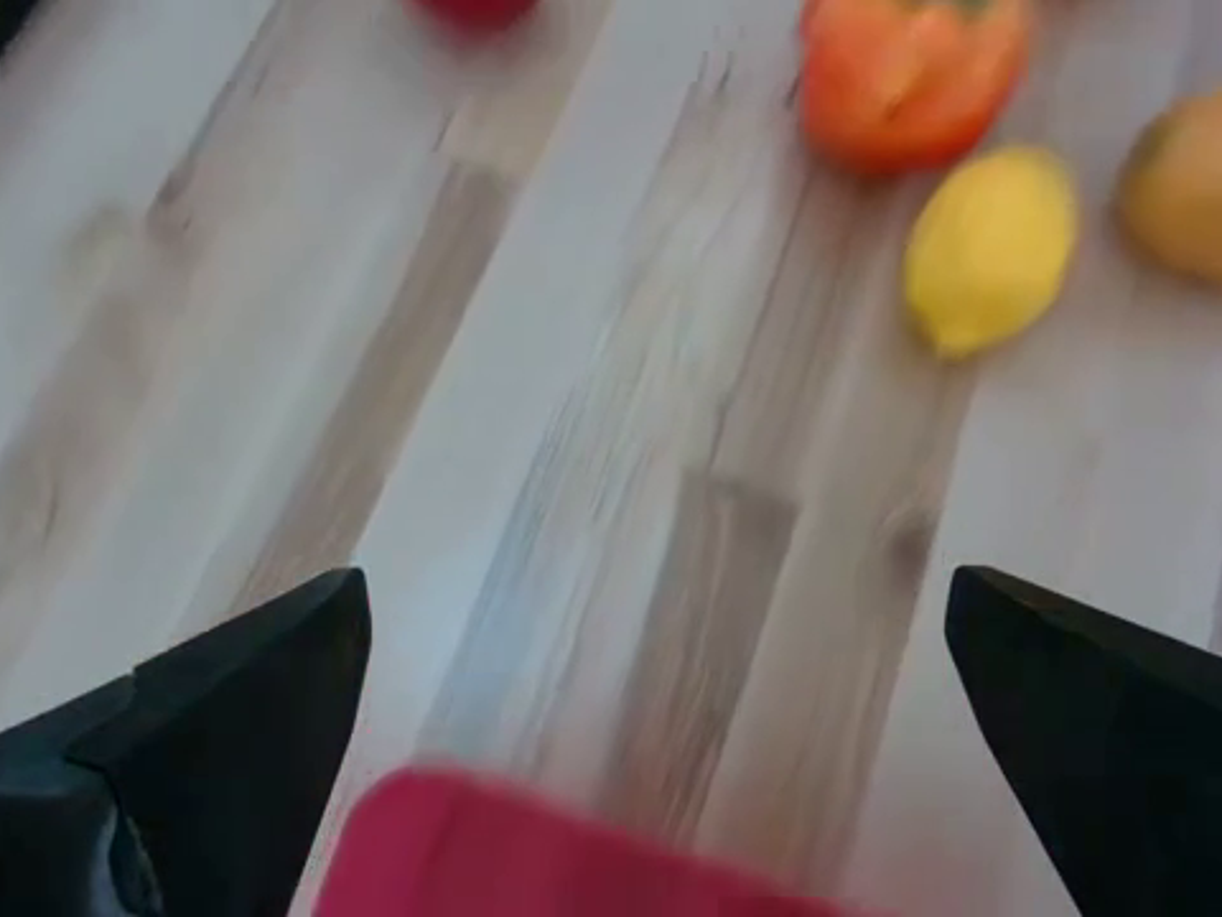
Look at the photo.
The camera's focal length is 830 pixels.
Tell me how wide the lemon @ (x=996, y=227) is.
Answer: Approx. 2.3 inches.
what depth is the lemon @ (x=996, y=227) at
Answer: Approx. 10.0 inches.
